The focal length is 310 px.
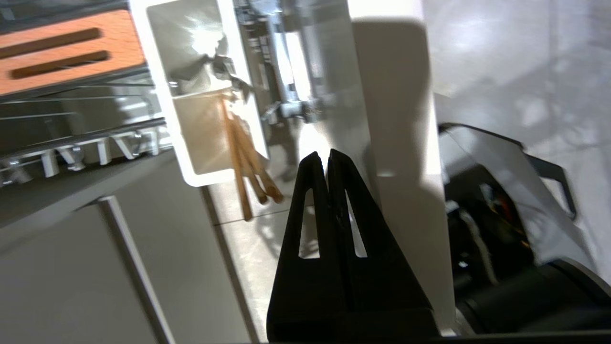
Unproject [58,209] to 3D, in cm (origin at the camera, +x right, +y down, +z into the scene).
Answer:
(-31.1, 4.0, 39.2)

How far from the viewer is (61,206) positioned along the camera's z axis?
396 millimetres

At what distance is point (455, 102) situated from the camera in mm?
866

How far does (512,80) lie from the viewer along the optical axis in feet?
2.791

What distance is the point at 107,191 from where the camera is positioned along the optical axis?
19.38 inches

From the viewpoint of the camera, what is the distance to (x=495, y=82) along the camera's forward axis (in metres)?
0.852

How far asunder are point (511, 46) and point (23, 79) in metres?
1.007

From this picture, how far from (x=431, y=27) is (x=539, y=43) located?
301 mm

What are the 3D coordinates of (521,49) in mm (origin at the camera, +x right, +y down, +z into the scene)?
(583, -342, 821)

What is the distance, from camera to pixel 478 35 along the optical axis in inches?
31.72

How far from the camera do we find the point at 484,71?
2.755 feet

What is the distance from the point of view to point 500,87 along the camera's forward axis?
0.857m
